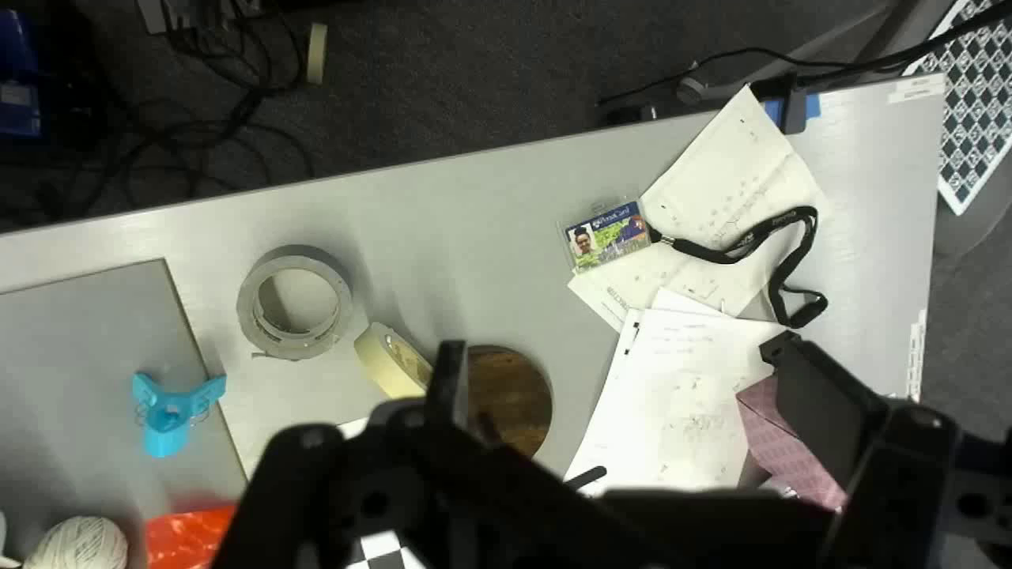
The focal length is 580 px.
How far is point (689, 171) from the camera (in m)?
0.645
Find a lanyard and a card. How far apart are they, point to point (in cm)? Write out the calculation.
Lanyard: pixel (743, 247), depth: about 68.4 cm
Card: pixel (609, 235), depth: about 63.7 cm
Difference across the image: about 16.6 cm
Depth difference = 68.4 - 63.7 = 4.7 cm
Straight-line distance = sqrt(difference across the image^2 + depth difference^2) = sqrt(16.6^2 + 4.7^2) = 17.3 cm
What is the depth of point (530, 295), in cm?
64.1
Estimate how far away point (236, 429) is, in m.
0.604
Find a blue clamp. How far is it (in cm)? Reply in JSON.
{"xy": [170, 408], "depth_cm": 53.0}
